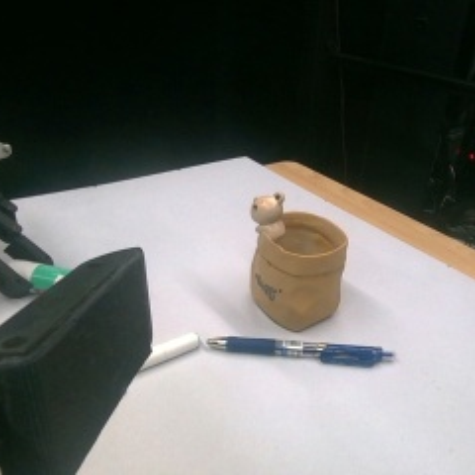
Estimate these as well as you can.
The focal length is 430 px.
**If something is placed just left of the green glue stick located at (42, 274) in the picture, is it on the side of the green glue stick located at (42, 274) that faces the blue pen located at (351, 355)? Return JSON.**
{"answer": "no"}

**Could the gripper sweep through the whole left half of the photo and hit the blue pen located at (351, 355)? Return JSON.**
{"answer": "no"}

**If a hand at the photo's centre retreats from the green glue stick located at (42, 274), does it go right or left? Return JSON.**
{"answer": "right"}

